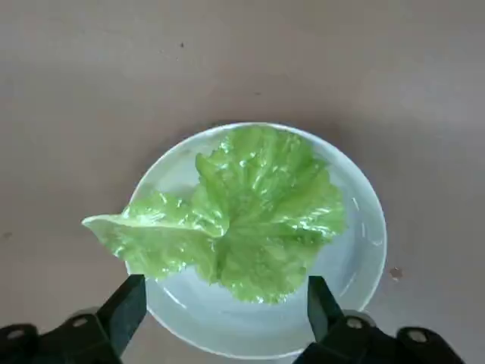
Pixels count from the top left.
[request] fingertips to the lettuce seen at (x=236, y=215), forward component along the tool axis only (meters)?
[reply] ~0.050 meters.
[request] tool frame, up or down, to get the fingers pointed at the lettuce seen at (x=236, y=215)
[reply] Up.
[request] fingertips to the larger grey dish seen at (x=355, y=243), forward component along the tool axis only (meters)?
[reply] ~0.057 meters.
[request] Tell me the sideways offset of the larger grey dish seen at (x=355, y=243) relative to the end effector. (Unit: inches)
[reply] 3.5 inches to the right.
